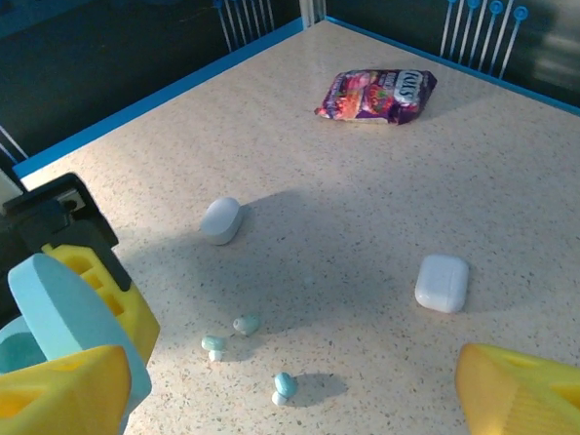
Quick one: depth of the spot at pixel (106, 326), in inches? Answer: Looks like 4.6 in.
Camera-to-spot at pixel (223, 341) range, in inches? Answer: 14.5 in.
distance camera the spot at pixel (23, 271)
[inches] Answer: I'd estimate 4.3 in.
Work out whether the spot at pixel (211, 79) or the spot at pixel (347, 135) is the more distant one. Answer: Farther: the spot at pixel (211, 79)
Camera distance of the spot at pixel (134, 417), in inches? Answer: 13.3 in.
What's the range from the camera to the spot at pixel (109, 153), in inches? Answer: The depth is 23.9 in.
